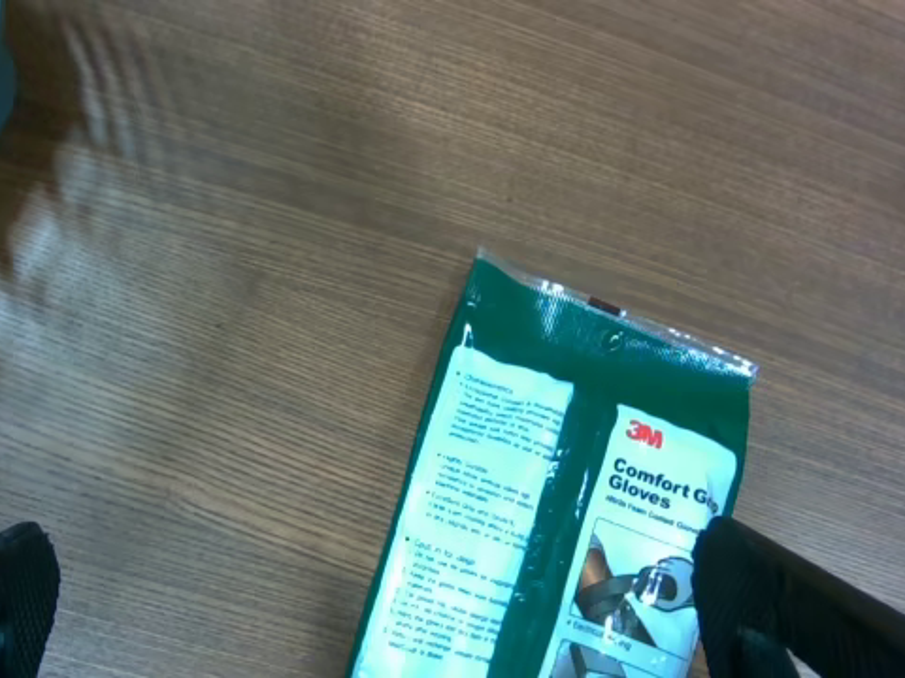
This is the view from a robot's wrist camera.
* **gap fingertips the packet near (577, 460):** 17 centimeters
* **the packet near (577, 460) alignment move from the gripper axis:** right by 8 centimeters, down by 8 centimeters
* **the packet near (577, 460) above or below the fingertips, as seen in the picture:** above
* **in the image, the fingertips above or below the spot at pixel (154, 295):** below
